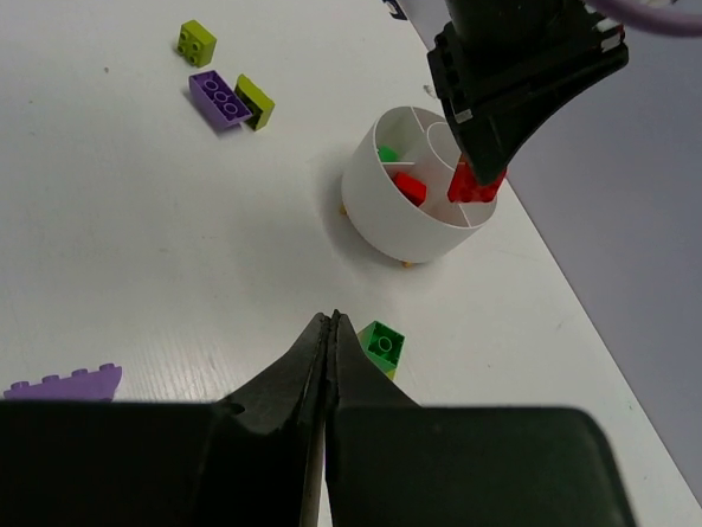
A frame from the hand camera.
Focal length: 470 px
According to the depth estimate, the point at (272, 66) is 557 mm from the camera.
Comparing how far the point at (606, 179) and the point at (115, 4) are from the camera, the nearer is the point at (115, 4).
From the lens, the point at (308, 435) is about 42 mm away.
